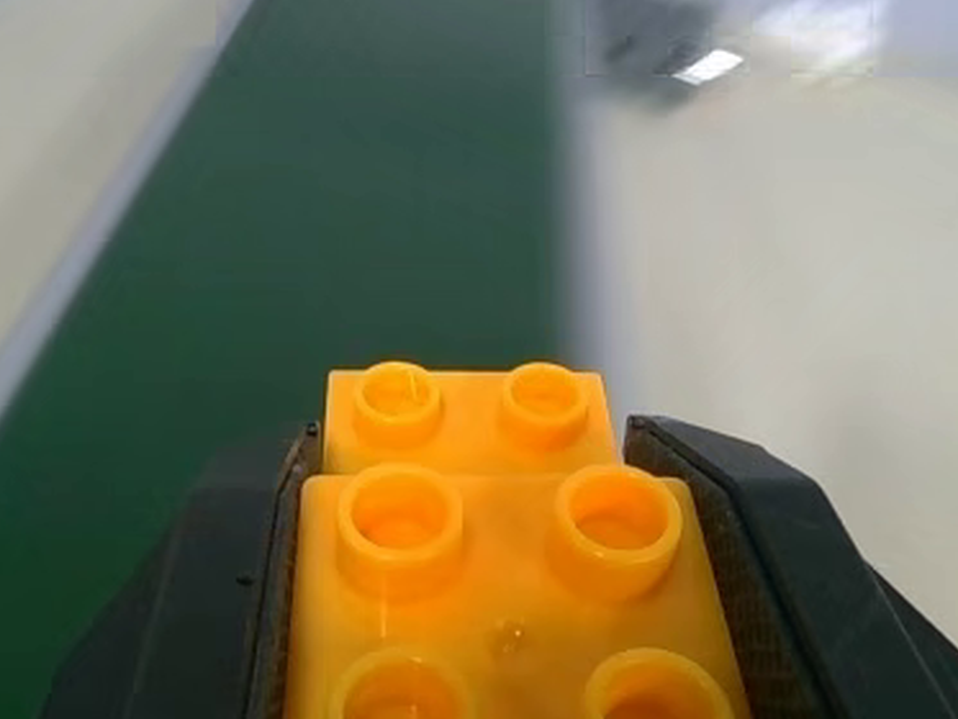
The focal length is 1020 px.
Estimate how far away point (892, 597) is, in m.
0.069
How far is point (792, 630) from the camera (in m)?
0.067
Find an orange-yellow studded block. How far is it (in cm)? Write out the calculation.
Position in the image: (538, 417)
Opposite edges: (327, 418), (607, 418)
Size in the image = 607 - 327 = 280 px
True size ~ 2.7 cm
Depth = focal length * true size / size in the image = 1020 * 2.7 / 280 = 9.8 cm
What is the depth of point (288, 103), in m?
0.223
